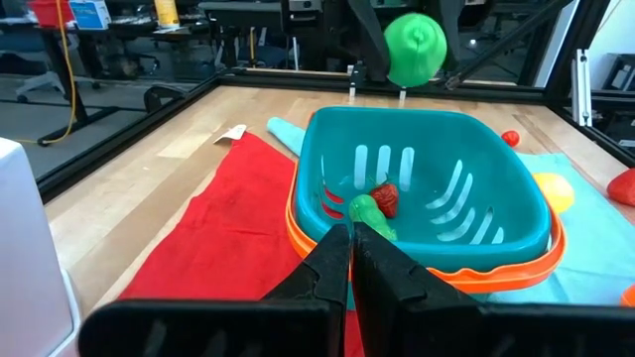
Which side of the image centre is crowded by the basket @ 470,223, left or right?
right
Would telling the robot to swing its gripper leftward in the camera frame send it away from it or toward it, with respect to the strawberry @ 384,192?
away from it
